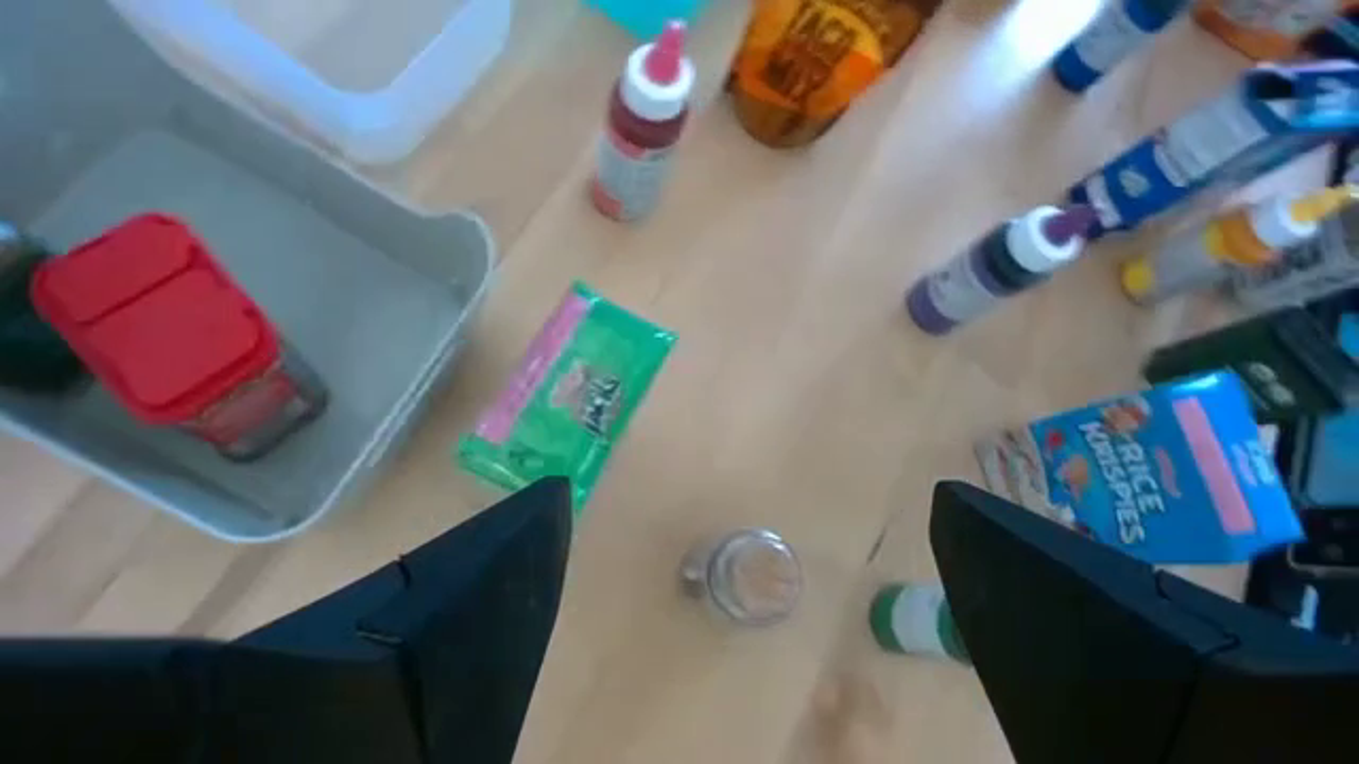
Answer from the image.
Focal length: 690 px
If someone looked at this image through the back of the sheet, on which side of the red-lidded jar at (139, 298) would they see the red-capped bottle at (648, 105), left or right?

left

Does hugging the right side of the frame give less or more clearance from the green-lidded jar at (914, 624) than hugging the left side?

less

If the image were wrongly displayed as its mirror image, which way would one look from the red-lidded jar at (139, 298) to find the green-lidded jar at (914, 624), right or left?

left

